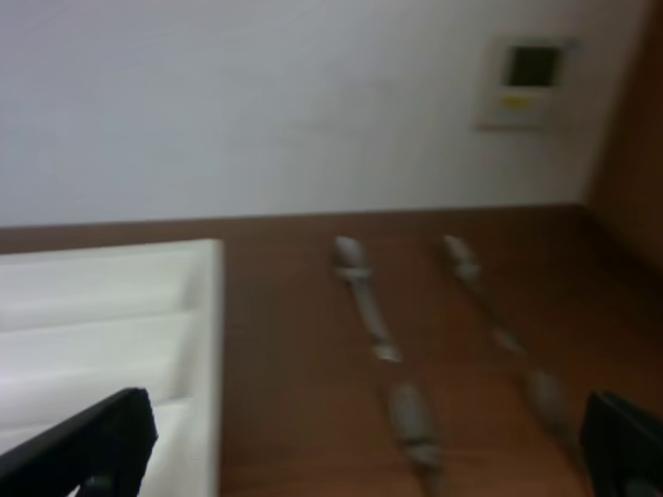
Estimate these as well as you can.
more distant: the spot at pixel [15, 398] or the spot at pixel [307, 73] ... The spot at pixel [307, 73].
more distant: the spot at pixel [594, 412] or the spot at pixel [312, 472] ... The spot at pixel [312, 472].
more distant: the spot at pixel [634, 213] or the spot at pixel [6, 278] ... The spot at pixel [634, 213].
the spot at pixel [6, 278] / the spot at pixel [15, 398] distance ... 5 inches.
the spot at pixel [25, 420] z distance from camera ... 15 inches.
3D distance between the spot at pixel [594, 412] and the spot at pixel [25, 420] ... 17 inches.
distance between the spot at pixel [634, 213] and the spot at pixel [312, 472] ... 23 inches.
